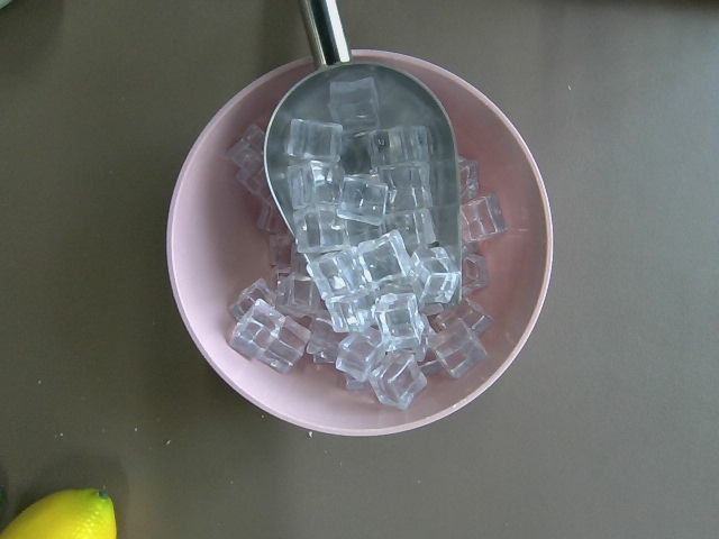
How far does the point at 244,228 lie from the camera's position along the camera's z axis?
331mm

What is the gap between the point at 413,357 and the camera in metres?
0.288

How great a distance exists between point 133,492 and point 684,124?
1.542 ft

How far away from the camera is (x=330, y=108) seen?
271 mm

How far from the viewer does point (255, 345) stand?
0.974 ft

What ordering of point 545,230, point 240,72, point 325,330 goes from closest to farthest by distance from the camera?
point 545,230 < point 325,330 < point 240,72

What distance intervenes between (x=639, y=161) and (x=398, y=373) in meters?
0.240

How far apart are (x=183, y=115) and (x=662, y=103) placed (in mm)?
340

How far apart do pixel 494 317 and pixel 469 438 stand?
11.2 cm

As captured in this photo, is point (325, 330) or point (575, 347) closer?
point (325, 330)

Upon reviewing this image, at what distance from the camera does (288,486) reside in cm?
36.4

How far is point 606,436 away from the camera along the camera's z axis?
0.372m

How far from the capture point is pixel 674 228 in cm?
37.3

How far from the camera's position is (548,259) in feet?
0.888

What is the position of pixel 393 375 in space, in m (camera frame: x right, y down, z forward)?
(0.018, 0.060, 0.287)

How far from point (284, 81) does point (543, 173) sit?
0.198 meters

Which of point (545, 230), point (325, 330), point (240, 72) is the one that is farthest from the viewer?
point (240, 72)

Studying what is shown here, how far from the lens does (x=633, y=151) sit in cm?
37.2

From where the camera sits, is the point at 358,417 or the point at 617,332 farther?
the point at 617,332

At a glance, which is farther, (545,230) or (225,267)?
(225,267)

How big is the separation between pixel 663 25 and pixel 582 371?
0.256 m

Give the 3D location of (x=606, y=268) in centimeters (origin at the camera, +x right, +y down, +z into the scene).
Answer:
(17.5, 0.1, 37.1)

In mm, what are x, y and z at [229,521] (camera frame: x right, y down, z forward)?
(-92, 178, 363)
